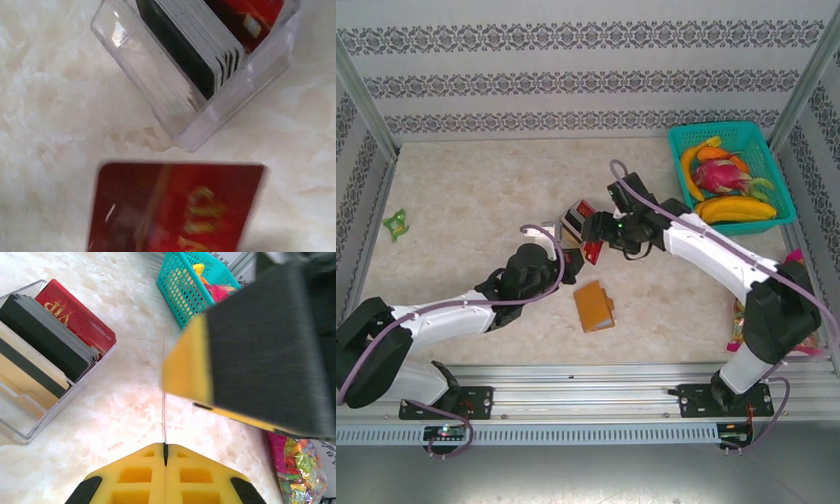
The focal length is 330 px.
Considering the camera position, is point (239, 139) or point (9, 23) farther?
point (9, 23)

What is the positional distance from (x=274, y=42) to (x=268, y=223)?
0.400ft

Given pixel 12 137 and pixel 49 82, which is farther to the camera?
pixel 12 137

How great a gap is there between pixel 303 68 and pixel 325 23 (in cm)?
2.8

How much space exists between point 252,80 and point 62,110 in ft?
0.631

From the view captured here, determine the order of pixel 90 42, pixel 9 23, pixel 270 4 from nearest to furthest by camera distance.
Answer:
pixel 270 4 < pixel 90 42 < pixel 9 23

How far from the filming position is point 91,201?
298mm

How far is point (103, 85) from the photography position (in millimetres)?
286

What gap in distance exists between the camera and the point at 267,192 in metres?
0.215

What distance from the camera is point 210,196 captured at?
10.4 cm

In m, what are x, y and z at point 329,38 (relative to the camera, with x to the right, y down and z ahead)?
(0.096, -0.052, 0.195)

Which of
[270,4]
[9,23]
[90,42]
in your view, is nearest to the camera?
[270,4]

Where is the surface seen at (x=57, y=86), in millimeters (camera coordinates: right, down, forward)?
(-103, -37, 315)

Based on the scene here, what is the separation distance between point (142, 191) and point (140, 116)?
17.4cm

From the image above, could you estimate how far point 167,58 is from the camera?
0.615ft

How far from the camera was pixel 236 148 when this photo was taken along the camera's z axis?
0.740 ft

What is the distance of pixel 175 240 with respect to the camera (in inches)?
4.05

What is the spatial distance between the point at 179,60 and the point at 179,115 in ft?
0.105

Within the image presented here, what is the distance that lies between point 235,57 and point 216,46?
0.035 feet

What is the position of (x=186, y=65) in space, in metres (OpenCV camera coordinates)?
(0.011, -0.033, 0.182)

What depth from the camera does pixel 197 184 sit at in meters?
0.102

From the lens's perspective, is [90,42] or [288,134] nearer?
[288,134]

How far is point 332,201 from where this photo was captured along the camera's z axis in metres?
0.195
